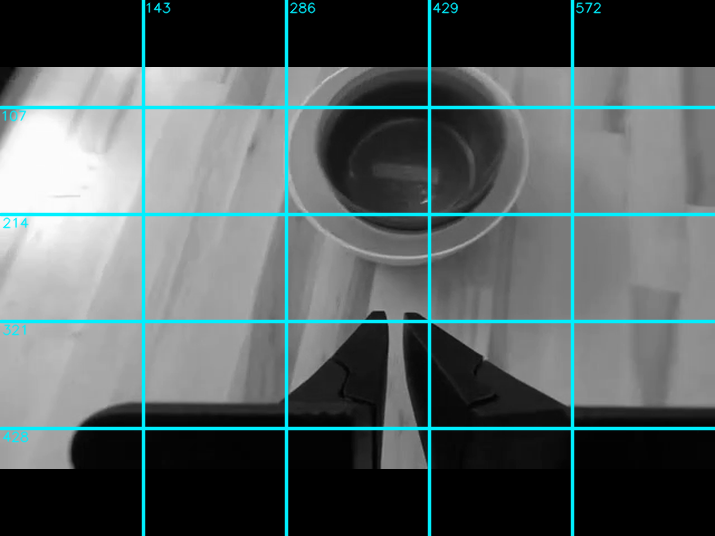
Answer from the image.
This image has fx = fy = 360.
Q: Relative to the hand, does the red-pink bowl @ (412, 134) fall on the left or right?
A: Right
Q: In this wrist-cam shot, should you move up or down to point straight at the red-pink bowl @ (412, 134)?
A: Up
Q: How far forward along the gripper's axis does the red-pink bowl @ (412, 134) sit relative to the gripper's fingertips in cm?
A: 20.2 cm
